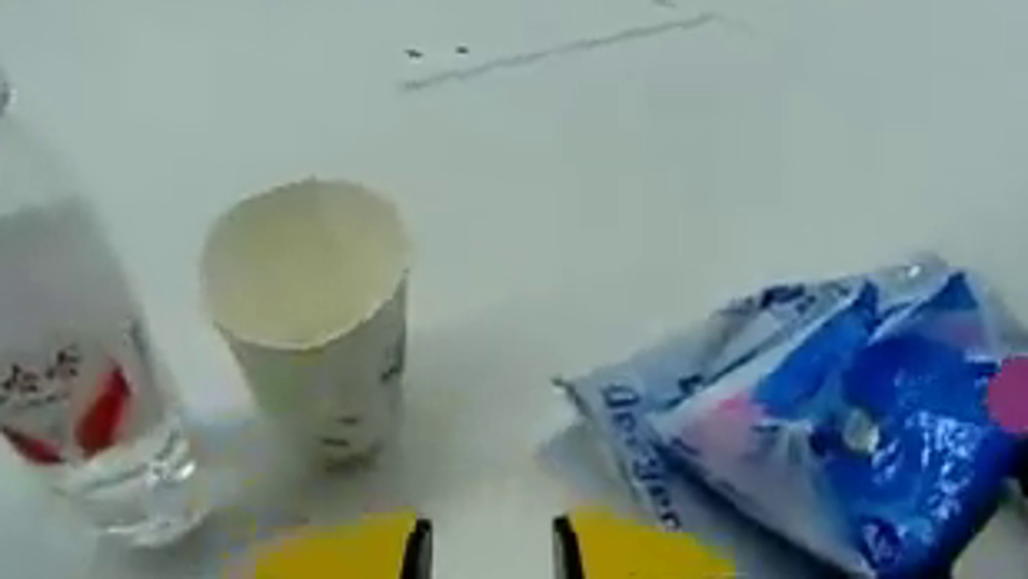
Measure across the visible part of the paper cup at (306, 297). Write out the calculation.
True size ≈ 9.2 cm
Edges: (306, 181), (306, 450)
Apparent size = 450 − 181 = 269 px
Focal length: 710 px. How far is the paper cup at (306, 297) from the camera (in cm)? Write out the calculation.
Distance from the camera = focal length × true size ÷ apparent size = 710 × 9.2 ÷ 269 = 24.3 cm
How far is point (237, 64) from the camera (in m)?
0.481
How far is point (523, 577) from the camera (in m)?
0.209
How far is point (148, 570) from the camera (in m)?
0.201
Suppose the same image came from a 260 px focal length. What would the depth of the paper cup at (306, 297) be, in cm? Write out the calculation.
Distance from the camera = focal length × true size ÷ apparent size = 260 × 9.2 ÷ 269 = 8.9 cm
